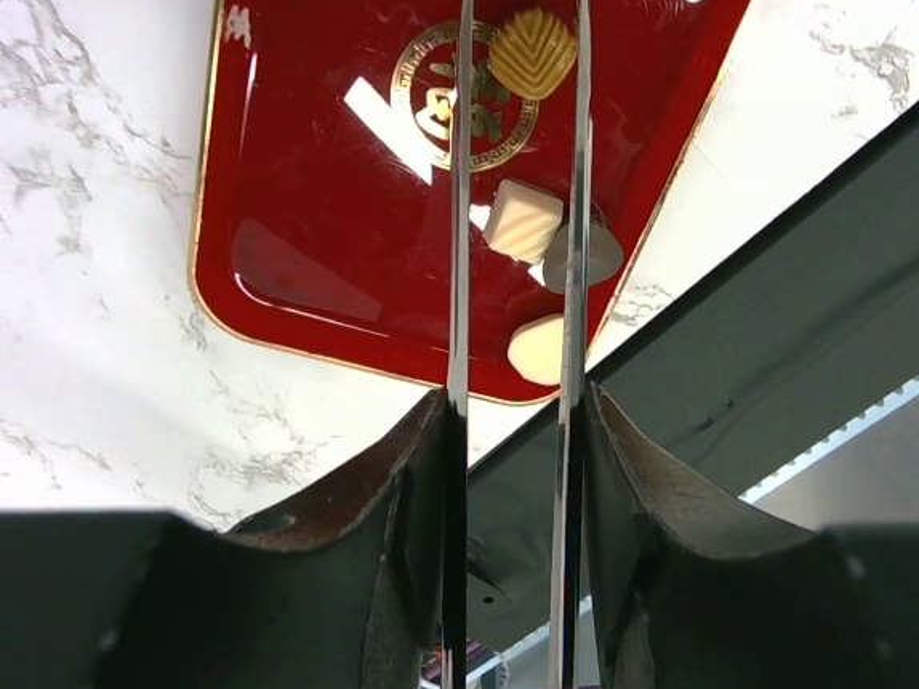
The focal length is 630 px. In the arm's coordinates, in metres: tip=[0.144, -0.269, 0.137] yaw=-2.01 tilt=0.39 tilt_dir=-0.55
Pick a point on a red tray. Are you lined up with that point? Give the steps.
Red tray: pixel (322, 253)
Where the gripper would land: (504, 234)
Gap right in the image ≈ -0.077 m
Gap up in the image ≈ -0.013 m
Image right, in the arm's axes = (cos(yaw), sin(yaw)) = (cos(-2.01), sin(-2.01)) = (-0.425, -0.905)
Image up, in the arm's axes = (-sin(yaw), cos(yaw)) = (0.905, -0.425)
Move = gap right * image right + gap up * image up = -0.077 * (-0.425, -0.905) + (-0.013) * (0.905, -0.425) = (0.021, 0.075) m
Target = tip + move = (0.144, -0.269) + (0.021, 0.075) = (0.165, -0.194) m
Length of the move = sqrt(0.021^2 + 0.075^2) = 0.078 m
Lined up (within 0.02 m)? 0.078 >= 0.02, so no
